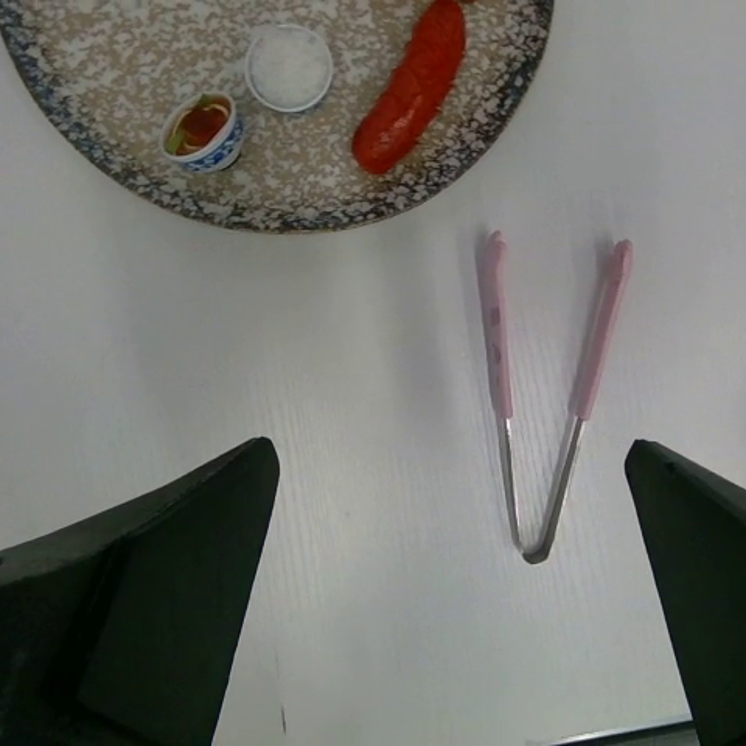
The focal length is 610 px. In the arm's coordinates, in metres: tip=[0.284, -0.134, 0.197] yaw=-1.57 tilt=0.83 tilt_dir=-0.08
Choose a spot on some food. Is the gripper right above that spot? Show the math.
Food: pixel (404, 109)
Going straight down, the gripper lands at: (429, 401)
Gap right in the image ≈ -0.016 m
Gap up in the image ≈ 0.143 m
Image right, in the arm's axes = (cos(yaw), sin(yaw)) = (cos(-1.57), sin(-1.57)) = (0.001, -1.000)
Image up, in the arm's axes = (-sin(yaw), cos(yaw)) = (1.000, 0.001)
Move = gap right × image right + gap up × image up = -0.016 × (0.001, -1.000) + 0.143 × (1.000, 0.001) = (0.143, 0.016) m
Goal = tip + move = (0.284, -0.134) + (0.143, 0.016) = (0.427, -0.118) m
Length of the move = √(0.143² + 0.016²) = 0.144 m
Lined up (within 0.02 m)? 0.144 ≥ 0.02, so no
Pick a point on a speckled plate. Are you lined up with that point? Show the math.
Speckled plate: pixel (108, 66)
Going straight down, the gripper lands at: (429, 401)
Gap right in the image ≈ -0.165 m
Gap up in the image ≈ 0.168 m
Image right, in the arm's axes = (cos(yaw), sin(yaw)) = (cos(-1.57), sin(-1.57)) = (0.001, -1.000)
Image up, in the arm's axes = (-sin(yaw), cos(yaw)) = (1.000, 0.001)
Move = gap right × image right + gap up × image up = -0.165 × (0.001, -1.000) + 0.168 × (1.000, 0.001) = (0.168, 0.165) m
Goal = tip + move = (0.284, -0.134) + (0.168, 0.165) = (0.452, 0.031) m
Length of the move = √(0.168² + 0.165²) = 0.235 m
Lined up (within 0.02 m)? 0.235 ≥ 0.02, so no
